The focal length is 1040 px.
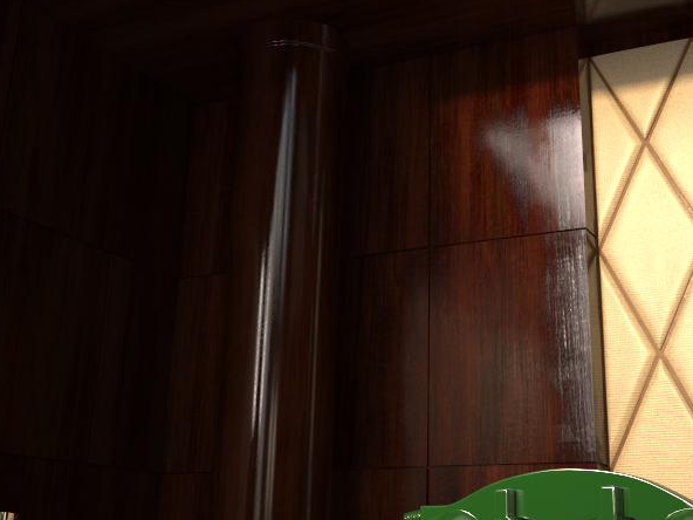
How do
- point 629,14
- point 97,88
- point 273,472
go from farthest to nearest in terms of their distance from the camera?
point 97,88 → point 629,14 → point 273,472

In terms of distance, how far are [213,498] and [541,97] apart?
1.40 meters

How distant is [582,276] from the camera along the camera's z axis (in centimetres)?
271

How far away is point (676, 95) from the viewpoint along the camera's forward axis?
9.21 ft

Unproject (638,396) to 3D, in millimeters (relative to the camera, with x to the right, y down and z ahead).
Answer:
(751, 350, 2663)

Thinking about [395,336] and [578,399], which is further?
[395,336]

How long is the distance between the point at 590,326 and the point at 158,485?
1401mm

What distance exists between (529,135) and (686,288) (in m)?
0.61

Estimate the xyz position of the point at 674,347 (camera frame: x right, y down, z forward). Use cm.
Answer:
(84, 22, 264)

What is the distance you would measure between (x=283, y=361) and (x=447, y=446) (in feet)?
1.63

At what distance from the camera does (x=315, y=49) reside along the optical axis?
9.66ft

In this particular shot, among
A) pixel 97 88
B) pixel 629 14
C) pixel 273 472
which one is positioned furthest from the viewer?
pixel 97 88

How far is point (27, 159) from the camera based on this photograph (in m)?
2.85

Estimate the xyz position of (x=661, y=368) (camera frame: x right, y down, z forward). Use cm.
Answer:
(81, 28, 264)

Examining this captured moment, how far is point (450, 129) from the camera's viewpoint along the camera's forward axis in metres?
3.03

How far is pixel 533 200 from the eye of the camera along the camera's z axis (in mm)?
2842

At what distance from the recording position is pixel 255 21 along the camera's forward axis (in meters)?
2.97

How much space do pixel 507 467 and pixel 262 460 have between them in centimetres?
62

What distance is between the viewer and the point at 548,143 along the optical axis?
113 inches

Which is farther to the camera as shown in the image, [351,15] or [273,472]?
[351,15]

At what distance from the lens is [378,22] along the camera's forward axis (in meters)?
2.95

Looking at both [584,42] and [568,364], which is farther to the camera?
[584,42]

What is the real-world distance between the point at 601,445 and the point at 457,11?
48.6 inches
